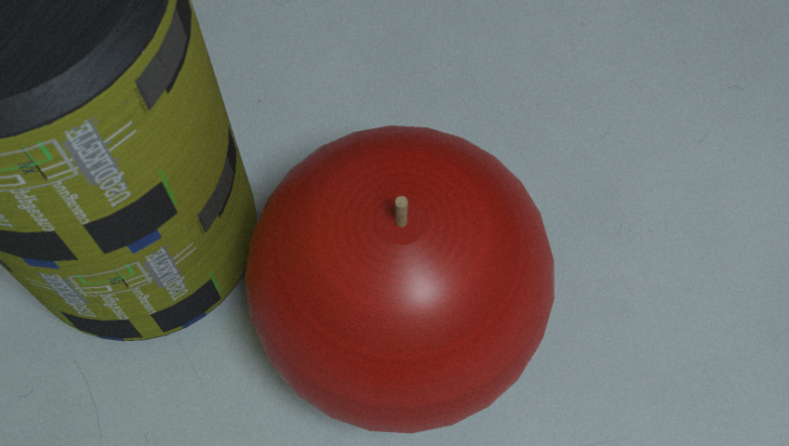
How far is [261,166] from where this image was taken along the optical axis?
286 millimetres

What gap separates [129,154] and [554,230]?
0.452 ft

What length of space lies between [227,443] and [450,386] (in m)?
0.076

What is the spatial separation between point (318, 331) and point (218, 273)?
0.055 m

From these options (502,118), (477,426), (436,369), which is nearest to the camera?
(436,369)

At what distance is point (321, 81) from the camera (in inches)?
11.71

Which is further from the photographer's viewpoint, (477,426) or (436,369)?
(477,426)

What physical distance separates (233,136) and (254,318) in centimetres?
4.6

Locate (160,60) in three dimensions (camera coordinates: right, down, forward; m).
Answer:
(-0.041, -0.029, 0.171)

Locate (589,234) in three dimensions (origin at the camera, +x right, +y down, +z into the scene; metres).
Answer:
(0.056, 0.003, 0.277)

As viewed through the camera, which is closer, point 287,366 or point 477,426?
point 287,366

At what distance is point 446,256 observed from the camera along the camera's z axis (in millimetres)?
202

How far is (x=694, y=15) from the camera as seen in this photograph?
30.7cm

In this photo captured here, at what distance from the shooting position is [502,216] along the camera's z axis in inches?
8.30

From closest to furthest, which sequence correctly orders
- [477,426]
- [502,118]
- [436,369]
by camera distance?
1. [436,369]
2. [477,426]
3. [502,118]

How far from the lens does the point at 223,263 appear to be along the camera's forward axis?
0.817ft

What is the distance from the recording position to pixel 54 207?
7.16 inches

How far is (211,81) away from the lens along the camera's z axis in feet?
0.676

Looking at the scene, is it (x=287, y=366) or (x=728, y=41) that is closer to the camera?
(x=287, y=366)

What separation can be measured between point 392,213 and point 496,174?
2.9 cm

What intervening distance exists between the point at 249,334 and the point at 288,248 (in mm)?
64

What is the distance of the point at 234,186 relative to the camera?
236 mm

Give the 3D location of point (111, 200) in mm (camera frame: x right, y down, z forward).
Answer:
(-55, -4, 187)
